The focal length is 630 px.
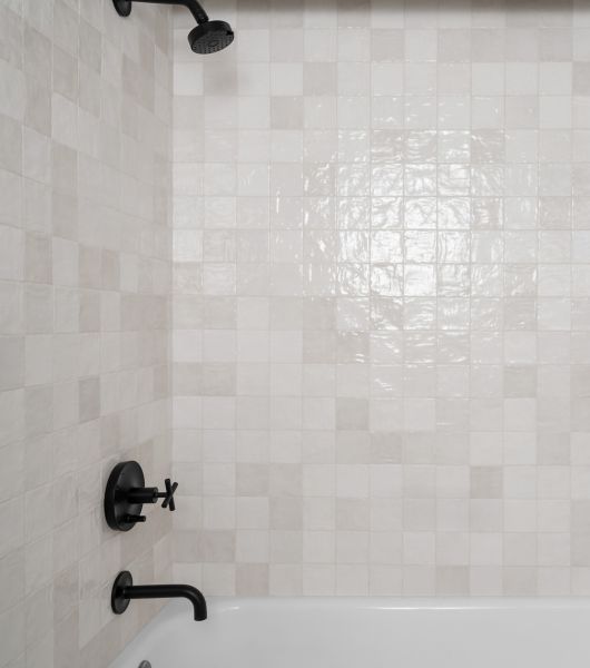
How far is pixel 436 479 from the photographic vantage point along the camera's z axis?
5.94ft

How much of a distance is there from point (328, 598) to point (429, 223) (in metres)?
1.12

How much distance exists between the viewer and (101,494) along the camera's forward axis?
142 cm

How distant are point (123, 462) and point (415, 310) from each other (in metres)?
0.90

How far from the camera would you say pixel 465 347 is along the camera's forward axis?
1.80 meters

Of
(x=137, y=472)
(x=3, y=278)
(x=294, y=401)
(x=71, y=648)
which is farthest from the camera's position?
(x=294, y=401)

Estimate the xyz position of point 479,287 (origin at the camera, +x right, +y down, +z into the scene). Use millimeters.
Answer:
(527, -132, 1795)

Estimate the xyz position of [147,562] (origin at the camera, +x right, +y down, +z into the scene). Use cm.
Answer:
(-39, 61, 167)

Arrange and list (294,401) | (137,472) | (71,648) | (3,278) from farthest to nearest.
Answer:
(294,401) → (137,472) → (71,648) → (3,278)

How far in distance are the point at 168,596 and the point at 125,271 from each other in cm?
79

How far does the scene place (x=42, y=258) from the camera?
1176 millimetres

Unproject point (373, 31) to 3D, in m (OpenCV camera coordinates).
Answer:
(0.23, -0.87, 1.81)

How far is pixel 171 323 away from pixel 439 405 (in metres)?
0.81

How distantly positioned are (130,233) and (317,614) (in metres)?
1.16

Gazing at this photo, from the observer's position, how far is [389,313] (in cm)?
180

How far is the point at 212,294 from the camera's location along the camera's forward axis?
183 cm

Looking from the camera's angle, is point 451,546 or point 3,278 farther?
point 451,546

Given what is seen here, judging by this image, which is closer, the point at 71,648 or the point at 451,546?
the point at 71,648

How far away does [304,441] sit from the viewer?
1.82 meters

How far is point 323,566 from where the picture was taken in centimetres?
182

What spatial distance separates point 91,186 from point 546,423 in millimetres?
1368

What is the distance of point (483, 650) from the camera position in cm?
174

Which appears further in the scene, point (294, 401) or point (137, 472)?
point (294, 401)
